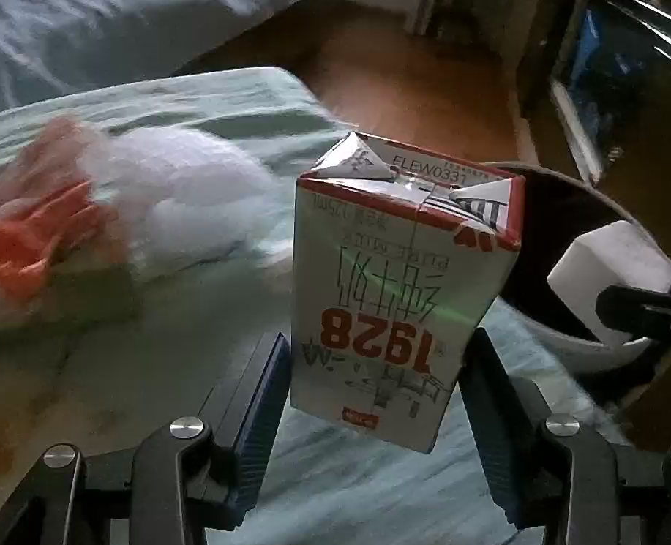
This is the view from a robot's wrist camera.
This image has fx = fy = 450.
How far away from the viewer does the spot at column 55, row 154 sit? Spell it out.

Seventeen centimetres.

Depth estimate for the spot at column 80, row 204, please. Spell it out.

Seventeen centimetres.

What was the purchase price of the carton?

The price of the carton cannot be determined from the photo.

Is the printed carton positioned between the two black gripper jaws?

Yes, it is.

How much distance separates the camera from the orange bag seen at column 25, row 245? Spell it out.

Sixteen centimetres.

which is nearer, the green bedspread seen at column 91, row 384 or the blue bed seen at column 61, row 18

The green bedspread.

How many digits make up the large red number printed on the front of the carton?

Four digits

